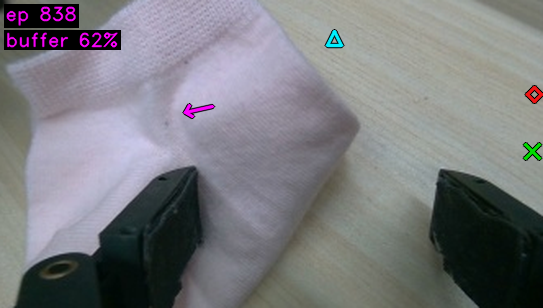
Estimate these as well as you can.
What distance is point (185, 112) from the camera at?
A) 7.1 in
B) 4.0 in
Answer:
B
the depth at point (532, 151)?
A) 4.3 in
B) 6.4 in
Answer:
A
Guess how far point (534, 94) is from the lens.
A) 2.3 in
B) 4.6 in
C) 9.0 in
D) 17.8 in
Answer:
B
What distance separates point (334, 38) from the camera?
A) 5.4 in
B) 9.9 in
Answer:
A
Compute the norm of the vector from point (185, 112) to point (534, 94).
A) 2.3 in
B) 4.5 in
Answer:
B
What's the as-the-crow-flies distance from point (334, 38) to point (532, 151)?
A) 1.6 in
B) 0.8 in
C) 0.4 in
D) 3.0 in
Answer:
D
